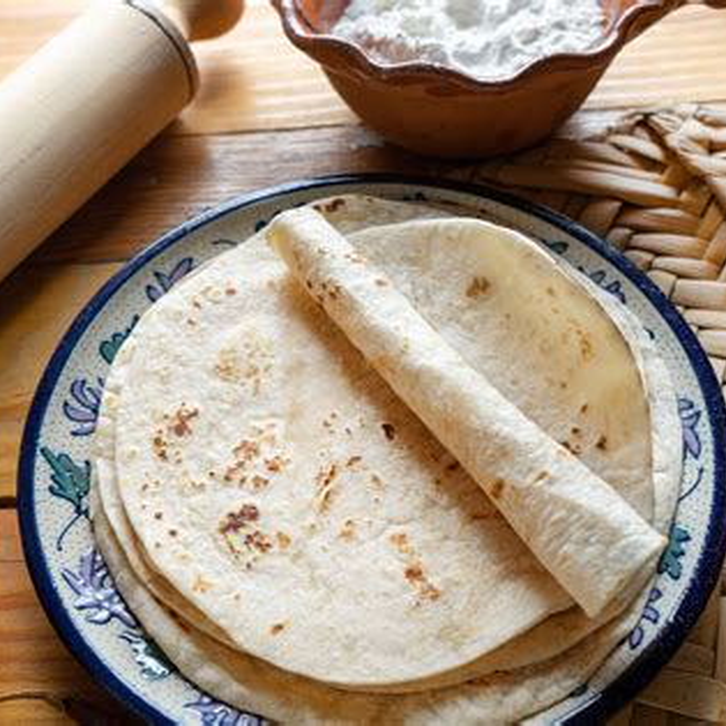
Input: Whats the length of the rolled tortilla at (475,420)
Output: about 17.7 cm
Input: Find the depth of the rolled tortilla at (475,420).
Output: about 62.2 cm
Input: I'm curious how wide the flour tortilla at (510,651) is.
Output: about 19.3 cm
Input: Find the real distance, not the image one, between the rolled tortilla at (475,420) and the flour tortilla at (510,651).
Output: about 8.1 cm
Input: Please tell me the depth of the flour tortilla at (510,651) as seen from the camera.
Output: about 59.4 cm
